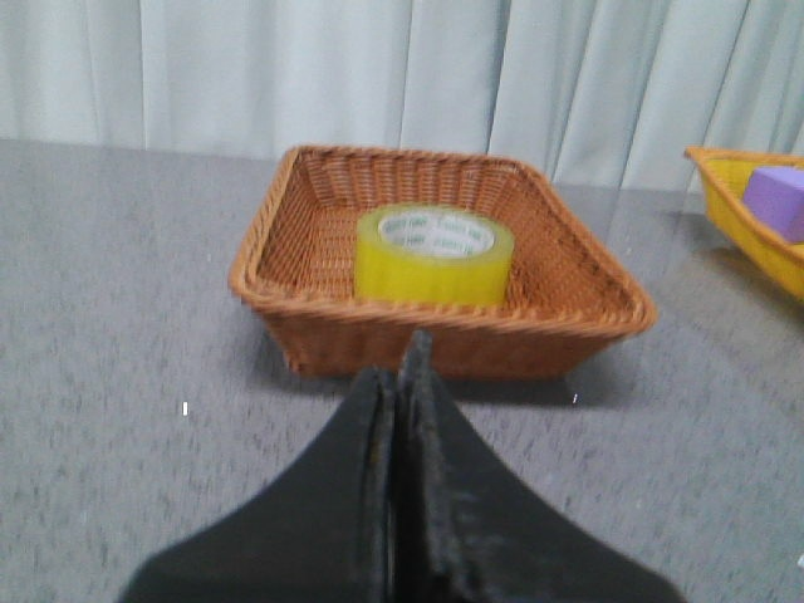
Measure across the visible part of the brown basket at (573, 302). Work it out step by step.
Real span ~ 24.5 cm
Opposite edges: (235, 258), (622, 267)
Span in the image = sqrt((622 - 235)**2 + (267 - 258)**2) = 387 px
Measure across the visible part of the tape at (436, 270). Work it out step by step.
Real span ~ 10.3 cm
Opposite edges: (356, 250), (510, 258)
Span in the image = sqrt((510 - 356)**2 + (258 - 250)**2) = 154 px
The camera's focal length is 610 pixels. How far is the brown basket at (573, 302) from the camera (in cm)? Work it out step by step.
Depth = focal length * real span / span in the image = 610 * 24.5 / 387 = 38.6 cm
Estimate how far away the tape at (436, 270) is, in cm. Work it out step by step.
Depth = focal length * real span / span in the image = 610 * 10.3 / 154 = 40.8 cm
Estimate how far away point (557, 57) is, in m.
0.75
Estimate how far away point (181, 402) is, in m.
0.34
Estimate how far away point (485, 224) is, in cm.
45.3
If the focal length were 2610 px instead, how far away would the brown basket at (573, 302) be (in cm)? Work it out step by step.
Depth = focal length * real span / span in the image = 2610 * 24.5 / 387 = 165.2 cm
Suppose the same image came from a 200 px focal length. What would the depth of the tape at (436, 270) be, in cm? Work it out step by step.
Depth = focal length * real span / span in the image = 200 * 10.3 / 154 = 13.4 cm
